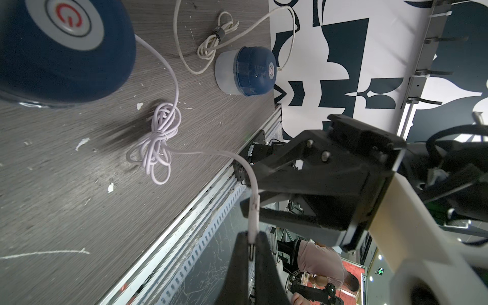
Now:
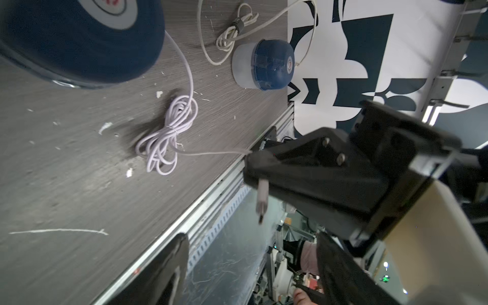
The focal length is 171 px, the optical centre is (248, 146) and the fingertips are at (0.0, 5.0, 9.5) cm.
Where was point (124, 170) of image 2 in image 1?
[104, 185]
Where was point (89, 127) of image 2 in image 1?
[65, 144]
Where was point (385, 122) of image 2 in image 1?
[350, 133]
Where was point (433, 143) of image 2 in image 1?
[386, 146]
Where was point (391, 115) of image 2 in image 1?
[354, 127]
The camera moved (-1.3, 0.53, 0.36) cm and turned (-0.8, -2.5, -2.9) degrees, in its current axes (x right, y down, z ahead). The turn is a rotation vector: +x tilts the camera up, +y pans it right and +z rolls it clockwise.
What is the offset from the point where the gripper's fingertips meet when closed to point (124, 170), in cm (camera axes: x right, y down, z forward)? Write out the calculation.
In image 1: (104, 185)
Lens distortion: small
With the camera's turn undone = (104, 185) rotated by (0.8, 2.5, 2.9) degrees = (115, 174)
Shift in x = 115 - 124 = -9 px, too small to triangulate
Depth by eye ≈ 21.4 cm
Right of the camera ≈ -15.6 cm
Down from the camera ≈ 2.7 cm
Offset = (right, down, depth) - fingertips = (-15.6, 2.7, 21.4) - (0.0, 5.0, 9.5) = (-15.6, -2.3, 11.9) cm
Is that point where the fingertips would close? no
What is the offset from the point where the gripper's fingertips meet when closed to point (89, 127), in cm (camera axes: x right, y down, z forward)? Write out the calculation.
In image 1: (65, 144)
Lens distortion: small
With the camera's turn undone = (65, 144) rotated by (0.8, 2.5, 2.9) degrees = (81, 133)
Shift in x = 81 - 89 = -8 px, too small to triangulate
Depth by eye ≈ 17.9 cm
Right of the camera = (x - centre x) * depth / focal length = (89 - 248) * 17.9 / 171 = -16.6 cm
Down from the camera = (y - centre y) * depth / focal length = (127 - 146) * 17.9 / 171 = -2.0 cm
Offset = (right, down, depth) - fingertips = (-16.6, -2.0, 17.9) - (0.0, 5.0, 9.5) = (-16.6, -7.0, 8.4) cm
Is that point where the fingertips would close? no
